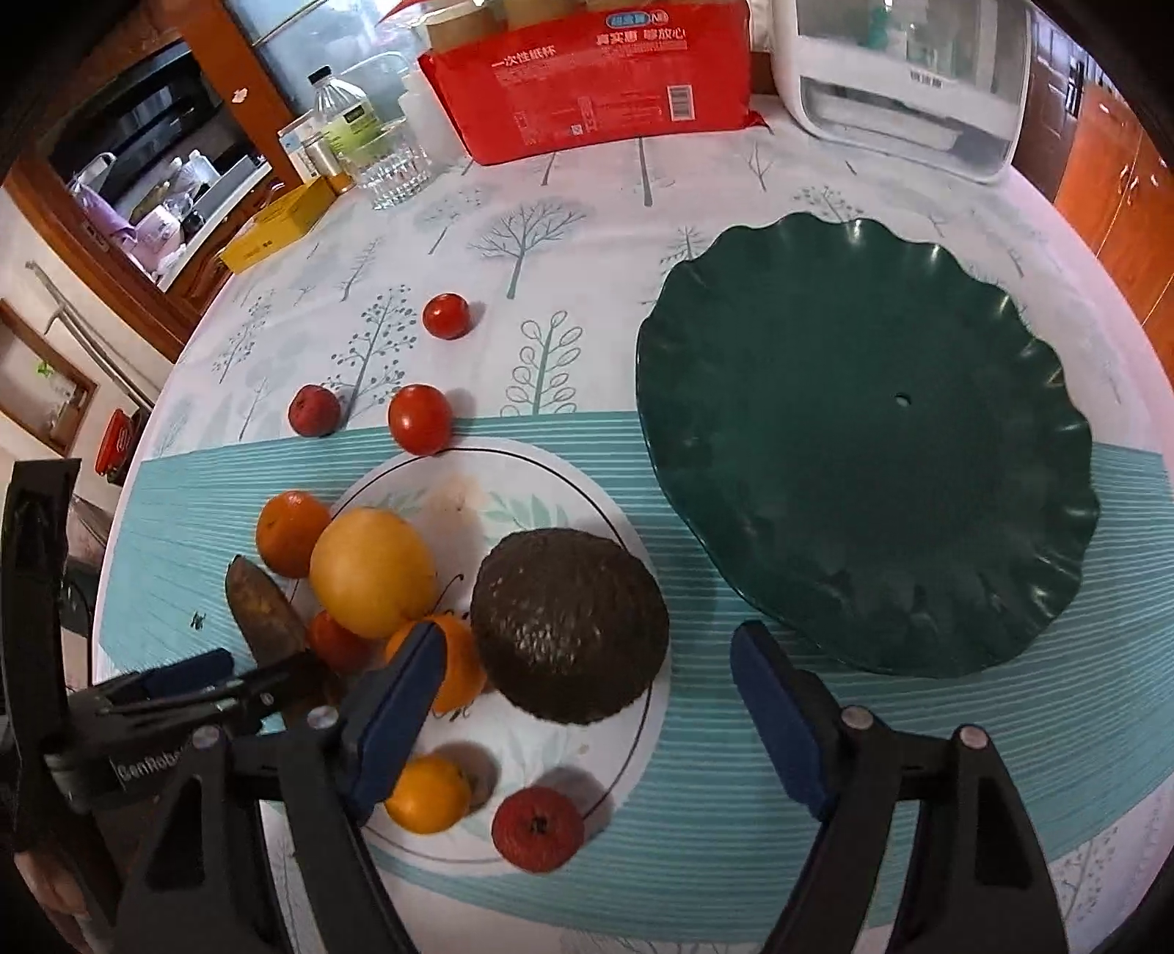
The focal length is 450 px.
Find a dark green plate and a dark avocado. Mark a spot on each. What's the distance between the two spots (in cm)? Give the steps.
Dark green plate: at (862, 432), depth ≈ 16.3 cm
Dark avocado: at (569, 617), depth ≈ 11.8 cm
Offset across the image ≈ 13.6 cm
Depth offset = 16.3 - 11.8 = 4.5 cm
Total distance = √(offset across the image² + depth offset²) = √(13.6² + 4.5²) = 14.3 cm
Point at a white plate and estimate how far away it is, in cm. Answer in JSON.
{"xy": [470, 494], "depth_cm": 20.2}
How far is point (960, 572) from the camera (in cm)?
12.8
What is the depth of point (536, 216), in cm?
28.3
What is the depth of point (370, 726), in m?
0.069
